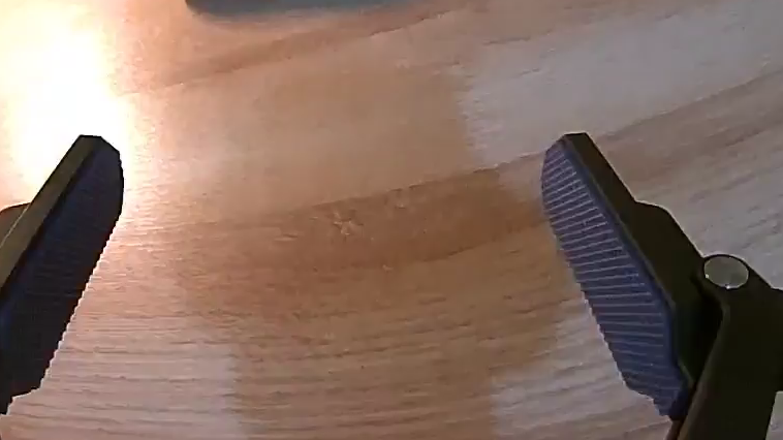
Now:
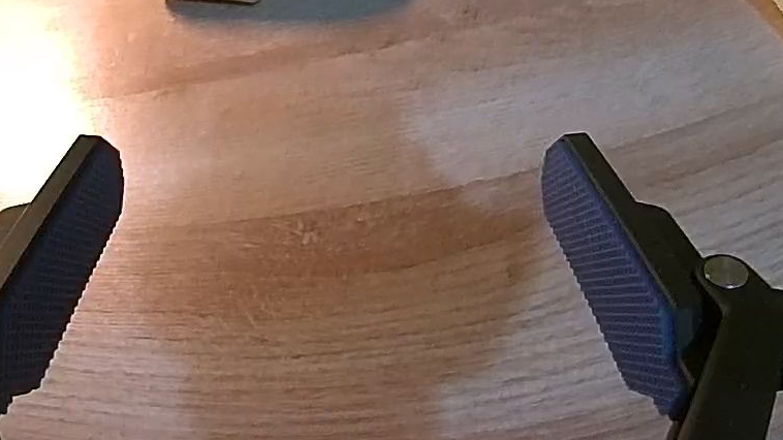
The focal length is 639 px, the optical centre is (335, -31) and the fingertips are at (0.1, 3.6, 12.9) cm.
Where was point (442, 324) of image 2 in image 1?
[493, 314]
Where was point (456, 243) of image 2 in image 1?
[504, 225]
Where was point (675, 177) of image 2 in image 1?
[731, 142]
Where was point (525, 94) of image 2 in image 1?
[569, 62]
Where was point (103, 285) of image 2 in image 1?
[139, 289]
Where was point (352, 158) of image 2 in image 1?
[390, 141]
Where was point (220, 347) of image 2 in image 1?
[262, 349]
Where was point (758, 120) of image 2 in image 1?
out of view
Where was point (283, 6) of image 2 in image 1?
out of view
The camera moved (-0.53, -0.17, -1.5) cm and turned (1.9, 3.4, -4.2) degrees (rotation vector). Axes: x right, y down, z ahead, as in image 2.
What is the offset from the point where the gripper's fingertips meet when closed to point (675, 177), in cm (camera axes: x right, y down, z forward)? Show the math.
Match in image 1: (731, 142)
Lens distortion: too large to triangulate
Depth by eye ≈ 23.3 cm
Right of the camera ≈ 14.4 cm
Down from the camera ≈ 8.8 cm
From the fingertips = (right, down, depth) − fingertips = (14.4, 8.8, 23.3) − (0.1, 3.6, 12.9) = (14.3, 5.2, 10.4) cm
Would the fingertips close on that exact spot? no
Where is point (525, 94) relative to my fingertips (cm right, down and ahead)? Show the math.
Match in image 1: (569, 62)
Lens distortion: small
Without the rotation = (569, 62) rotated by (-1.9, -3.4, 4.2) degrees = (520, 97)
Disparity in x = 520 − 525 = -5 px, too small to triangulate
Depth by eye ≈ 29.2 cm
Right of the camera ≈ 9.1 cm
Down from the camera ≈ 6.0 cm
From the fingertips = (right, down, depth) − fingertips = (9.1, 6.0, 29.2) − (0.1, 3.6, 12.9) = (9.0, 2.4, 16.3) cm
Would the fingertips close on that exact spot? no
